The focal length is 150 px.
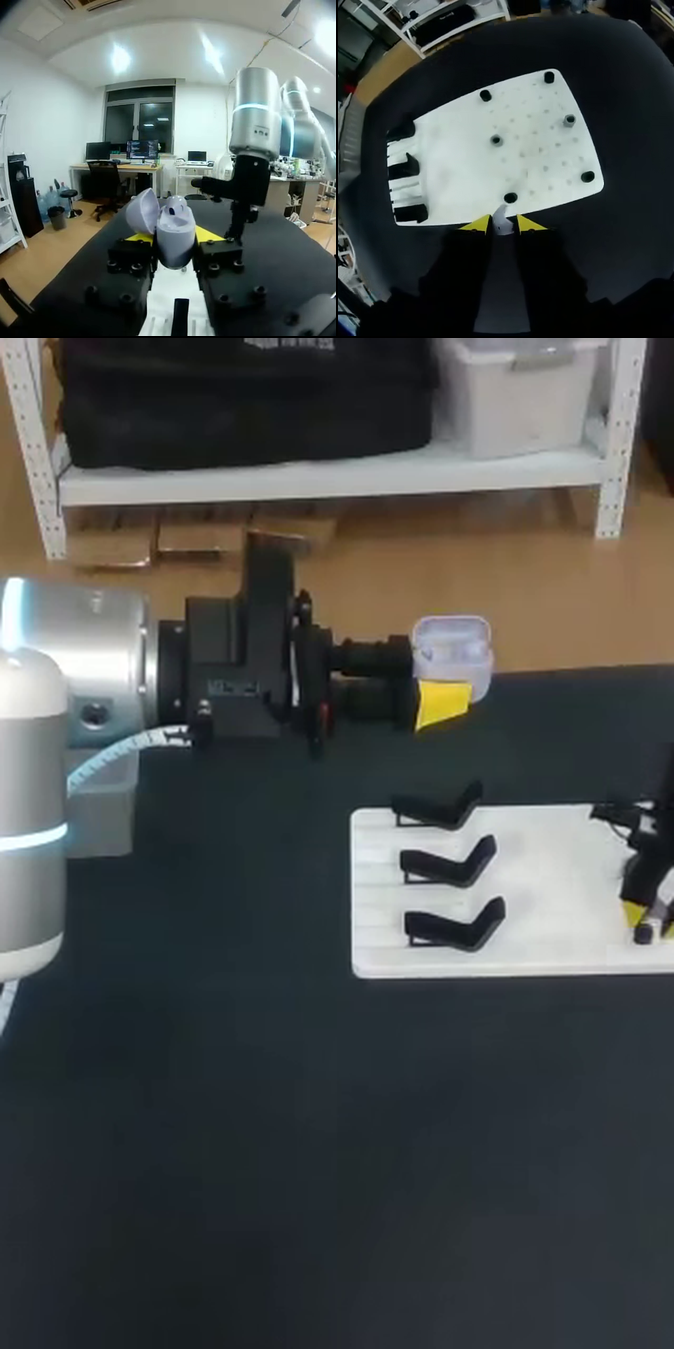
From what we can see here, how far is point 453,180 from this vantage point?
167 millimetres

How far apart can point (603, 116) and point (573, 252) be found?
164 mm

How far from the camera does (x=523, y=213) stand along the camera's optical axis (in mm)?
149

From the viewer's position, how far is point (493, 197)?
6.14 inches

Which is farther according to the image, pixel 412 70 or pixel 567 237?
pixel 412 70

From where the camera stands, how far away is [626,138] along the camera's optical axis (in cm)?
13.5

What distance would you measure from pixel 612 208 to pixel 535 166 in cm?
10.5

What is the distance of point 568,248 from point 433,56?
1.323ft

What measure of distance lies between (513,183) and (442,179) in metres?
0.09

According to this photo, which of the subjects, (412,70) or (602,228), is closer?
(602,228)

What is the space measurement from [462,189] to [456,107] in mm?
106

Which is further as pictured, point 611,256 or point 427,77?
point 427,77

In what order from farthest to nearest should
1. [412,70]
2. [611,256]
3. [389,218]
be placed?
[412,70] > [389,218] > [611,256]

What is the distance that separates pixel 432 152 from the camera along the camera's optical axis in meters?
0.18

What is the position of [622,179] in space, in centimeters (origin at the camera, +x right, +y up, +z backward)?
(13.4, -1.4, -13.3)

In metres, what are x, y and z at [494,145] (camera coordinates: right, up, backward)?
(-0.012, 0.024, -0.157)

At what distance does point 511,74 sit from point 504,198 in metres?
0.16

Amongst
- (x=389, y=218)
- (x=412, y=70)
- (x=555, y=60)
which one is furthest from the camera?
(x=412, y=70)

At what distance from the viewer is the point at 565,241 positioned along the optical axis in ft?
0.47

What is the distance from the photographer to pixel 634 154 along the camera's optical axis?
131mm

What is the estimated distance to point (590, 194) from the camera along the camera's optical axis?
13.6cm

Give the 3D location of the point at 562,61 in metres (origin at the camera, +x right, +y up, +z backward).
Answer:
(0.080, 0.152, -0.160)

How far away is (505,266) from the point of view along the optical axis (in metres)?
0.15
